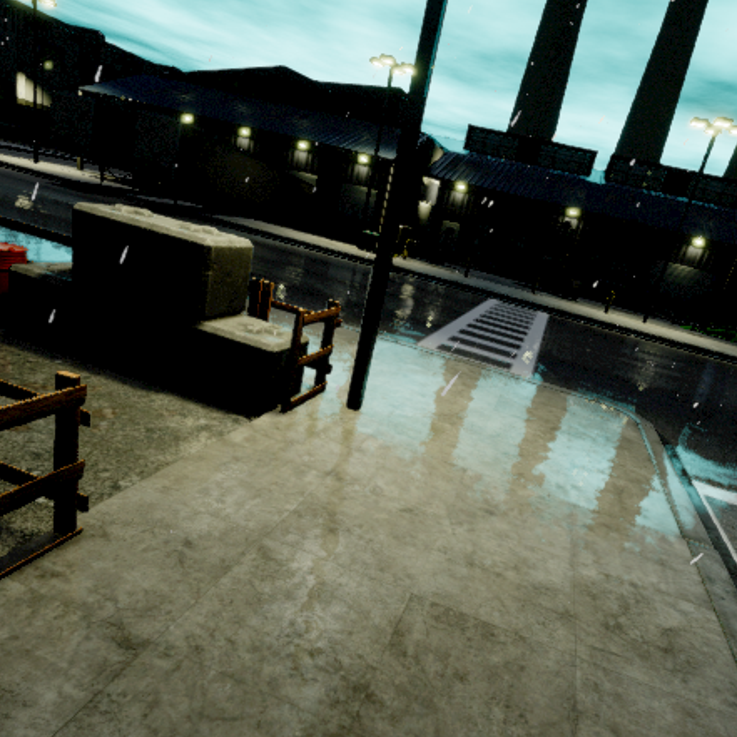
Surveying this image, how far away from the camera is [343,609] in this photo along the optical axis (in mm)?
3641

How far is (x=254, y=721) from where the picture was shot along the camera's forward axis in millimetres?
2752

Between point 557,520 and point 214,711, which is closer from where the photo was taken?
point 214,711

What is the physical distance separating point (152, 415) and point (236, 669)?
3.86m

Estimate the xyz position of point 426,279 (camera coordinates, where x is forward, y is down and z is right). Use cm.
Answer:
(2645, -430, 297)

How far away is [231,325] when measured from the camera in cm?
693

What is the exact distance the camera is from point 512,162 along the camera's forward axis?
43.7 m

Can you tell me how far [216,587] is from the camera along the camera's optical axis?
364 cm

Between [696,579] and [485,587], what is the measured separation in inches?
92.0

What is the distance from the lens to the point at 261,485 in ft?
16.4

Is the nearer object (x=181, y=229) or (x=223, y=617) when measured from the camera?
(x=223, y=617)

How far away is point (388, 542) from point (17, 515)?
2858mm

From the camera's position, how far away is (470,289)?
26185 mm

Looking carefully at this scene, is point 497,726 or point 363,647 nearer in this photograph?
point 497,726

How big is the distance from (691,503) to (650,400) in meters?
6.86

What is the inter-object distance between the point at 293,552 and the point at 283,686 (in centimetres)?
122

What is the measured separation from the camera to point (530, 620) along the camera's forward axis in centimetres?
384

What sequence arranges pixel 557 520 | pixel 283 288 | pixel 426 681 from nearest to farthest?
pixel 426 681 < pixel 557 520 < pixel 283 288

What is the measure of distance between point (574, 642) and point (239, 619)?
238 centimetres

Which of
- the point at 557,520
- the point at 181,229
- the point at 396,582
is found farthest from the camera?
the point at 181,229

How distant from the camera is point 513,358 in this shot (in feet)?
45.3

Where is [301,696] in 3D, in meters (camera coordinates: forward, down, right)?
(2.94, 1.84, -0.37)

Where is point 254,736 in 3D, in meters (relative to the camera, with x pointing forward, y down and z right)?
(2.67, 1.88, -0.57)
